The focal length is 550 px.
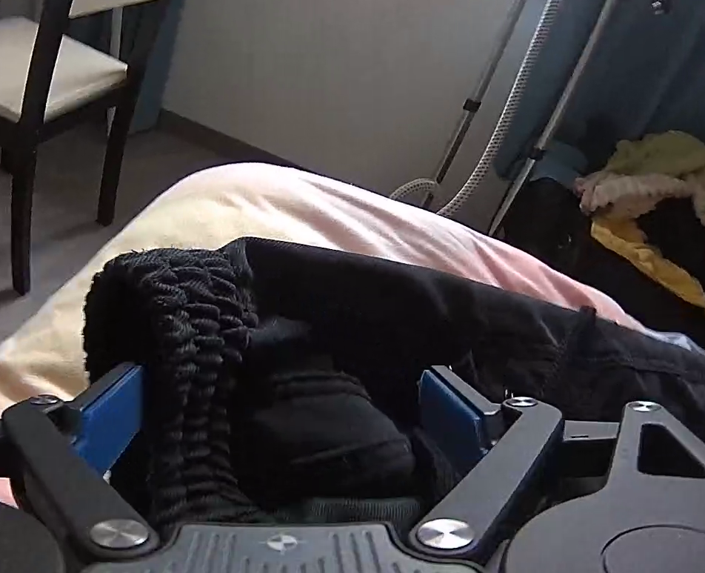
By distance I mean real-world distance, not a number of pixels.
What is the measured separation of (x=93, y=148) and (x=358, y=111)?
2.447 ft

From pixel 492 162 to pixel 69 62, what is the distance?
0.943 metres

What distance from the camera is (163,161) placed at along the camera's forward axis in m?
1.446

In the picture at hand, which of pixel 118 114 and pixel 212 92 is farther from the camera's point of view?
pixel 212 92

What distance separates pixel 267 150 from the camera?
1.584 m

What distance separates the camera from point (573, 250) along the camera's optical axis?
1.067 metres

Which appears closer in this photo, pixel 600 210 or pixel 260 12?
pixel 600 210

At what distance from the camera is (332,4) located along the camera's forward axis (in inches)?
52.58

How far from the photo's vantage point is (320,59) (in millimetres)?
1415

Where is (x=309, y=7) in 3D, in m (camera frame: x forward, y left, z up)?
(1.350, 0.098, 0.741)

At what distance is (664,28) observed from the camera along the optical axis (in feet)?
3.753

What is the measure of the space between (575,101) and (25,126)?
4.097 feet

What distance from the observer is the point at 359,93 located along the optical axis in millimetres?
1443

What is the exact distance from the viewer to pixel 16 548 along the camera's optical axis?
0.170 feet

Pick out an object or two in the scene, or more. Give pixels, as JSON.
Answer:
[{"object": "dark trousers", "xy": [549, 338]}]

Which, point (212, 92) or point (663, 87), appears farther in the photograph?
point (212, 92)

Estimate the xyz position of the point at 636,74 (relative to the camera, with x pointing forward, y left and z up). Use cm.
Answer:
(123.4, -75.8, 52.4)

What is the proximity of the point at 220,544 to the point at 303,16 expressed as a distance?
1.509 meters
